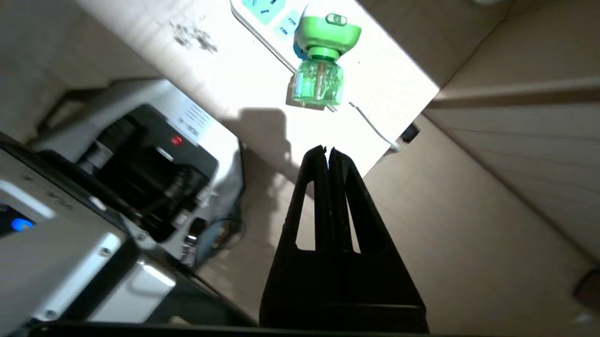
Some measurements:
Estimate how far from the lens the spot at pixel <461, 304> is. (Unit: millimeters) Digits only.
1429
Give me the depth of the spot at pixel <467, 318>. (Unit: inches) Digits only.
56.9
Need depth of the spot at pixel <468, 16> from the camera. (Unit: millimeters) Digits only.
370
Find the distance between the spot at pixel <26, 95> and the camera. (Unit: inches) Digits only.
40.7
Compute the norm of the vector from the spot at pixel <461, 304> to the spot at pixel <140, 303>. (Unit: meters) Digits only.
1.506
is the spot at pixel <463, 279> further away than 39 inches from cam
Yep
